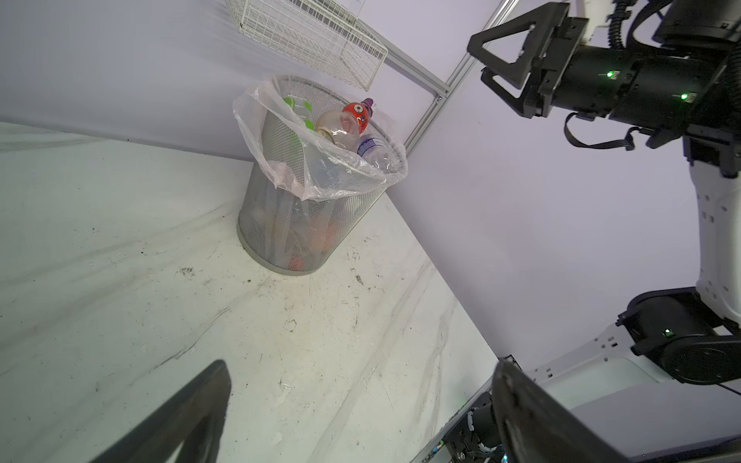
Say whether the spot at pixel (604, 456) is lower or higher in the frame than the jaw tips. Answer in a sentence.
In the frame, the spot at pixel (604, 456) appears lower than the jaw tips.
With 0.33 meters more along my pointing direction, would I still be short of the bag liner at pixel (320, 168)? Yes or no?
No.
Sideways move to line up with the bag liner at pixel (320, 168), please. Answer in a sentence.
I'd say 0.050 meters to the left.
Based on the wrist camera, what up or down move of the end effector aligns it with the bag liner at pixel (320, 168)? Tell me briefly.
0.002 meters up in the tool frame.
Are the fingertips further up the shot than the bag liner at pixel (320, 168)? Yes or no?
No.
